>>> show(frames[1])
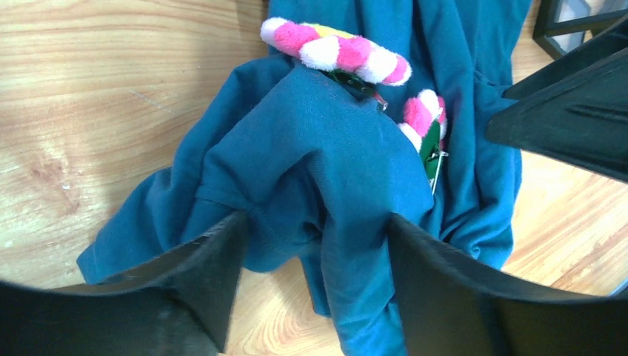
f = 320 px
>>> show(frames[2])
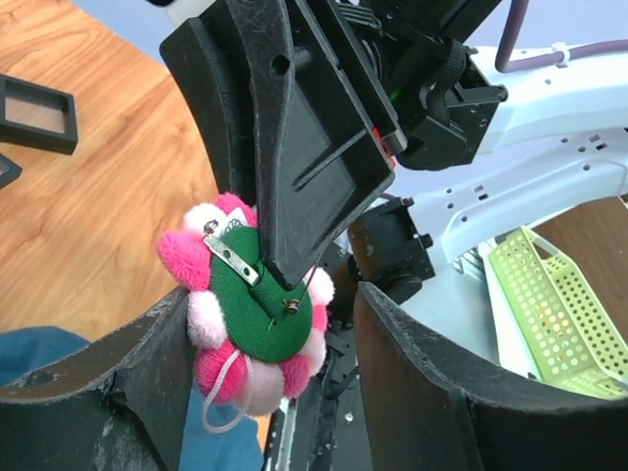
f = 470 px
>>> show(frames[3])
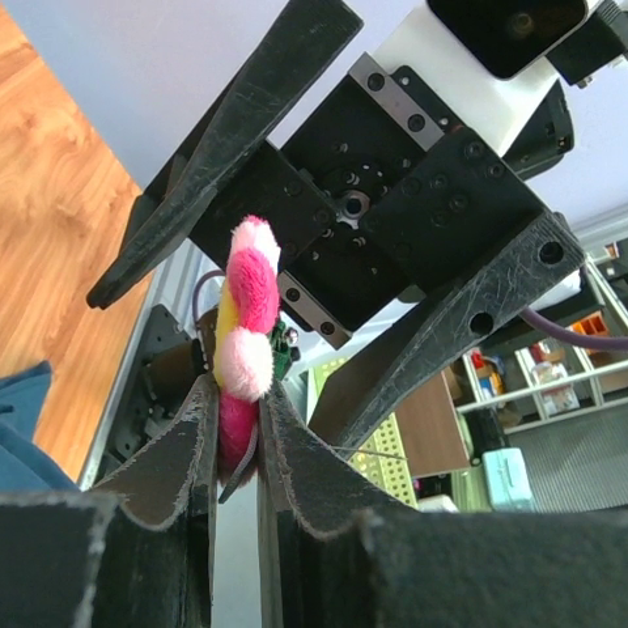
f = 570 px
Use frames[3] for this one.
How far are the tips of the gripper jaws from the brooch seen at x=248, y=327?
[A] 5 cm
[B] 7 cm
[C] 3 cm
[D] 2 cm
[C] 3 cm
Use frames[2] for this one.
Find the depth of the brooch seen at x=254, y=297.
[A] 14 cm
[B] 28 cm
[A] 14 cm
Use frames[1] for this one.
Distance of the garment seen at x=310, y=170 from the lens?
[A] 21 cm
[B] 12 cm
[B] 12 cm
